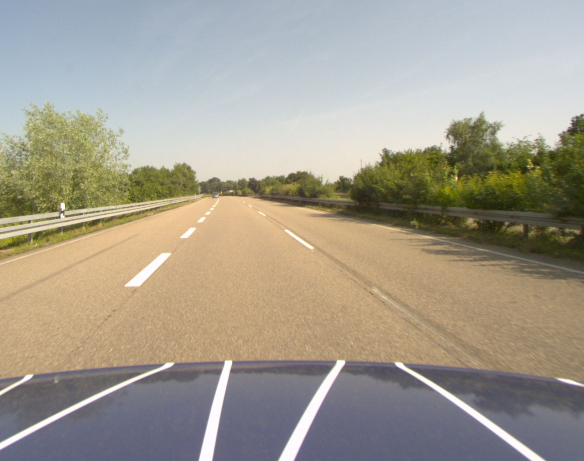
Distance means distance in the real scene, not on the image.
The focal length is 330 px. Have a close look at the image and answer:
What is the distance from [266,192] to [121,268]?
53.6 metres

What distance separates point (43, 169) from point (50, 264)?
457 inches

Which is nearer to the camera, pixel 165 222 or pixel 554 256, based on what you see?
pixel 554 256

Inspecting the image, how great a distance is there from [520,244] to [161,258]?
30.2ft

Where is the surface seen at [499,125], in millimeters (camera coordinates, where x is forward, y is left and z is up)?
(44357, -24210, 12902)

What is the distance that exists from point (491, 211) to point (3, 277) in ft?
40.6

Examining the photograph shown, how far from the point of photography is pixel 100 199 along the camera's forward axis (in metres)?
17.5

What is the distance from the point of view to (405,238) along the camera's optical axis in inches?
450

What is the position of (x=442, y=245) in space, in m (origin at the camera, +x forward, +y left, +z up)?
(10.08, -3.93, -0.33)

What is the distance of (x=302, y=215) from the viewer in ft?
69.3

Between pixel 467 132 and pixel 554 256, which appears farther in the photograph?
pixel 467 132

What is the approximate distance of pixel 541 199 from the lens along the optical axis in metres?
8.55

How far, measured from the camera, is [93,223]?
14.9m

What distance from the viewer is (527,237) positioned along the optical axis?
11582 mm

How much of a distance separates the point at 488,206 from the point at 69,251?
40.0 feet

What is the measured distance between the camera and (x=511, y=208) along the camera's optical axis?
33.2 feet

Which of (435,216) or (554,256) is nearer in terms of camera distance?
(554,256)

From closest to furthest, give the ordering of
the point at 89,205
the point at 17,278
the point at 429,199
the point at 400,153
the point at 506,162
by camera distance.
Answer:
the point at 17,278 < the point at 429,199 < the point at 89,205 < the point at 506,162 < the point at 400,153

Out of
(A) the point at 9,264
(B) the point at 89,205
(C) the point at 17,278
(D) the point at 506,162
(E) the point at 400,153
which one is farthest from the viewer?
(E) the point at 400,153

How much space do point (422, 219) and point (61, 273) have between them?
1263 cm

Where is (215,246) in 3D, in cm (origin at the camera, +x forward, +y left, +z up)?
(1003, 240, -49)

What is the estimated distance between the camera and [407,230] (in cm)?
1311

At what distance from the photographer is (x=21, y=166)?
50.8ft
